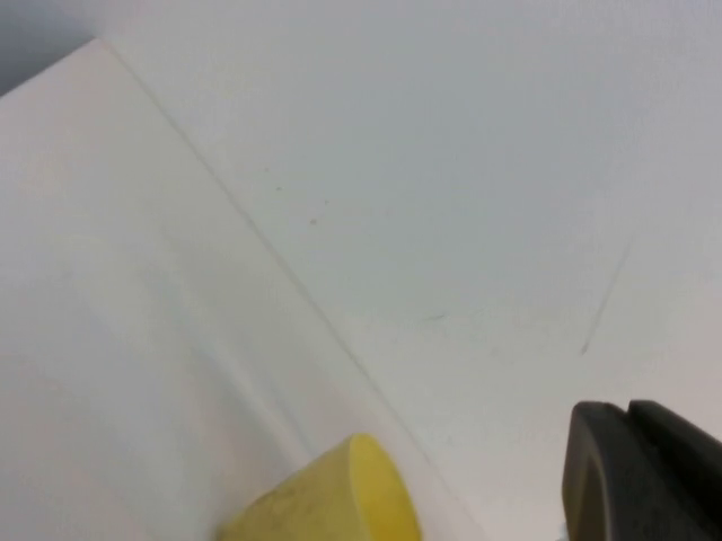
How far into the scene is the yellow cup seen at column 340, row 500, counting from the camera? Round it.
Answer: That's 31 cm.
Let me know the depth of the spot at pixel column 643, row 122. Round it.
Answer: Somewhere near 53 cm.
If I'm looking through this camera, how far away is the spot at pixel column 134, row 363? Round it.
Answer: It's roughly 37 cm from the lens.
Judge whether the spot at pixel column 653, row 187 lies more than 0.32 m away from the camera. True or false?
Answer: true
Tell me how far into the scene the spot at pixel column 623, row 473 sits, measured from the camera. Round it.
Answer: The camera is 9 cm from the spot at pixel column 623, row 473.
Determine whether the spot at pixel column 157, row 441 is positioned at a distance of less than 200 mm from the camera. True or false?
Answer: false
